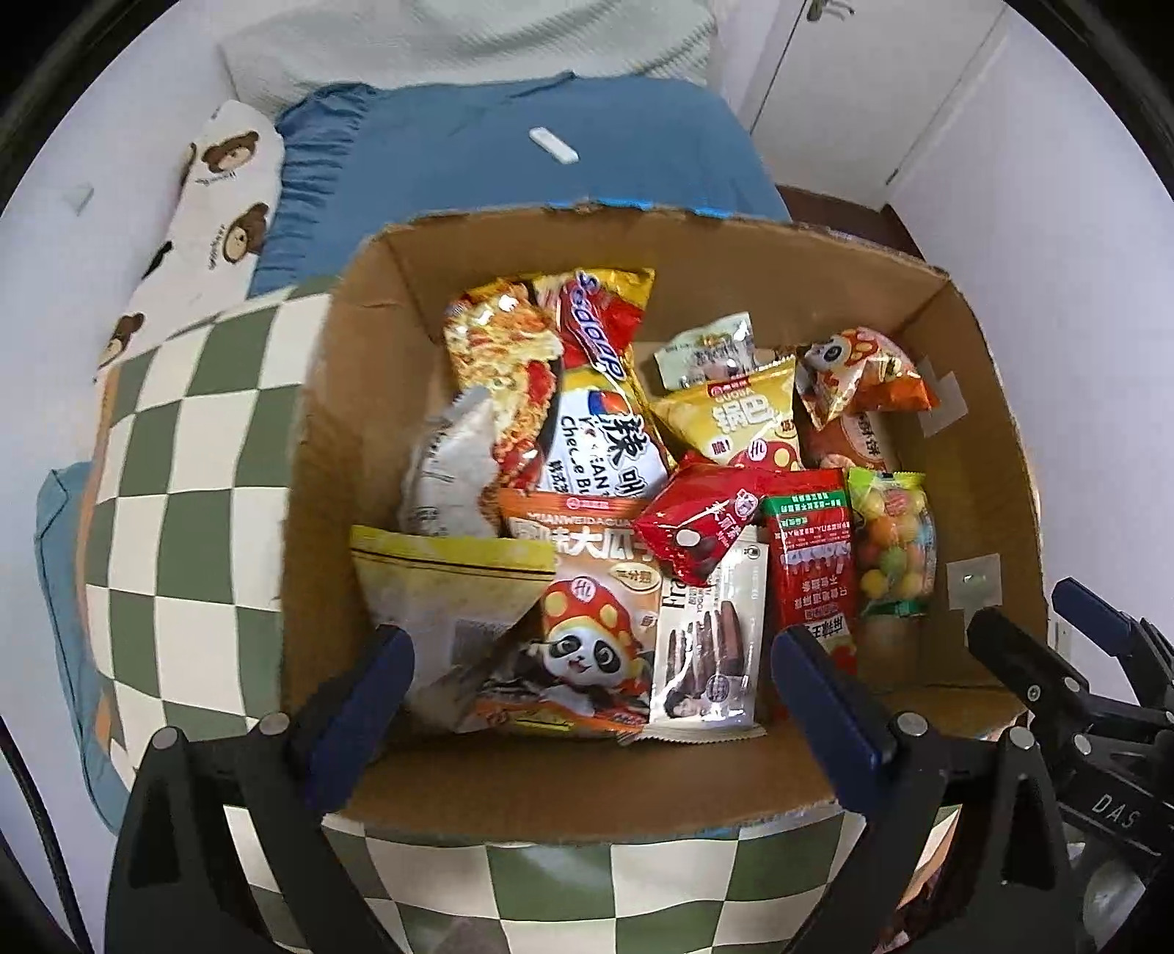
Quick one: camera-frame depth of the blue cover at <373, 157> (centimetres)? It's about 73.3 centimetres away.
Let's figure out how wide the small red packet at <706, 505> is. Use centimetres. Around 3.8 centimetres across.
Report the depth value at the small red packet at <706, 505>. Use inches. Roughly 7.0 inches from the viewpoint.
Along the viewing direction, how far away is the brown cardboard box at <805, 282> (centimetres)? I'd say 21.0 centimetres.
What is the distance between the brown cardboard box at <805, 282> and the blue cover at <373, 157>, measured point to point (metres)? I'd say 1.050 metres.
